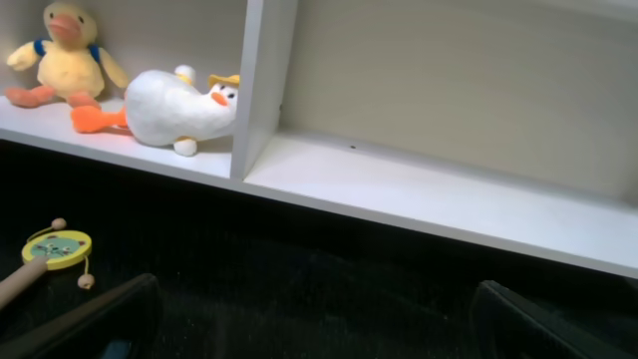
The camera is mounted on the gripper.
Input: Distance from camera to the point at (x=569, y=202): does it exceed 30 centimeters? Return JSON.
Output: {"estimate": true}
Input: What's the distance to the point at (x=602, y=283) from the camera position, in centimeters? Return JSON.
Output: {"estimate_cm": 42.0}
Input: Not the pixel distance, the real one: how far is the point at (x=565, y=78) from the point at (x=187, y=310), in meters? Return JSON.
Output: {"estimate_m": 0.516}
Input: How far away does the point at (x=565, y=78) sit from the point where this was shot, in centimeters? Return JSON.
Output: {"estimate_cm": 42.0}
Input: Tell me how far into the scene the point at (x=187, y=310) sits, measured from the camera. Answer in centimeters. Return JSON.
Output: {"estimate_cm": 27.4}
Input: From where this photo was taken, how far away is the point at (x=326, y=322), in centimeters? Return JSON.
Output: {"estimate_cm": 29.0}
